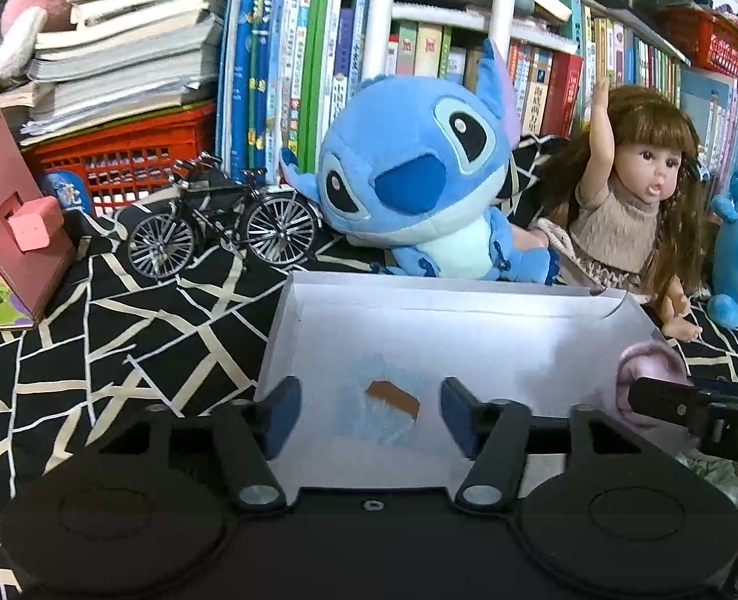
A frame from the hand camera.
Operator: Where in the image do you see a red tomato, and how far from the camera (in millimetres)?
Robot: Not found
Operator: How far away from the viewer does the red crate at (121, 159) sit?
Robot: 283mm
Operator: Point to the long-haired doll.
Robot: (631, 194)
Operator: Of pixel (514, 564) and the model bicycle, which one is farther from the camera?
Robot: The model bicycle
Operator: Guess how far pixel (136, 200) is from the lens.
Robot: 309mm
Operator: How distant is pixel (679, 411) from pixel (255, 238)?
Robot: 326mm
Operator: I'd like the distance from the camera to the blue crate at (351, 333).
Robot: No blue crate visible
